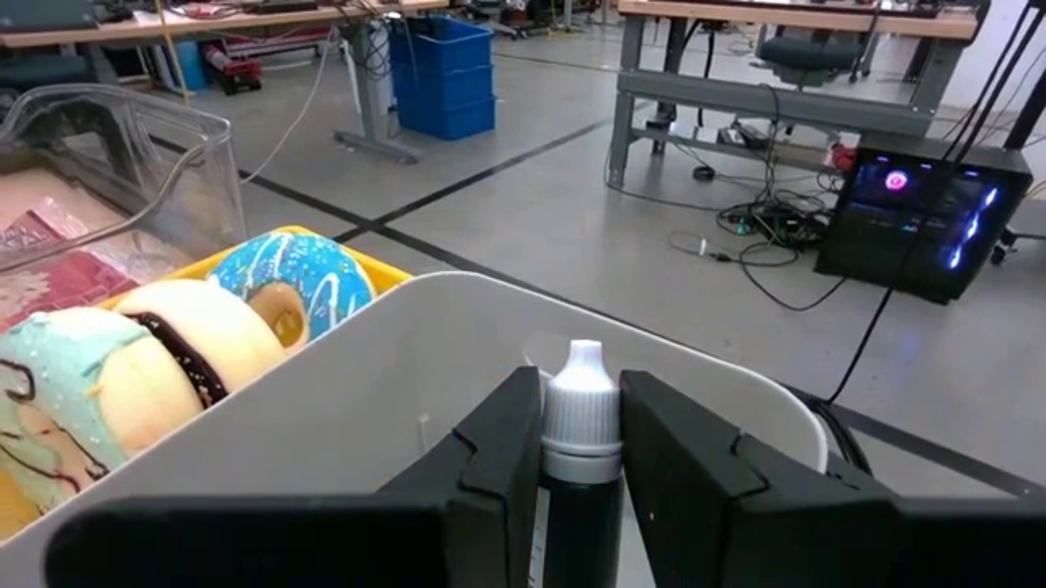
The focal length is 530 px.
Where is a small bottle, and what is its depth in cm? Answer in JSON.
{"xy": [579, 487], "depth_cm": 9.5}
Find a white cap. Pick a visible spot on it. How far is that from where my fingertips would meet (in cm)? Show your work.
Where the fingertips would meet: pixel (576, 386), depth ≈ 10.9 cm
White cap: pixel (582, 397), depth ≈ 9.7 cm
Forward = object depth - fingertip depth = 9.7 - 10.9 = -1.2 cm
Right of the fingertips ≈ 0.0 cm
Down from the fingertips ≈ 0.0 cm
Straight-line distance = √(forward² + right² + down²) = √((-1.2)² + 0.0² + 0.0²) = 1.2 cm
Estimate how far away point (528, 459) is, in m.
0.076
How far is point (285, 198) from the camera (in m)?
2.472
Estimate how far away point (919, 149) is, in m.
1.787
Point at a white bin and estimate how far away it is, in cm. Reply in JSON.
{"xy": [335, 422], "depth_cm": 17.3}
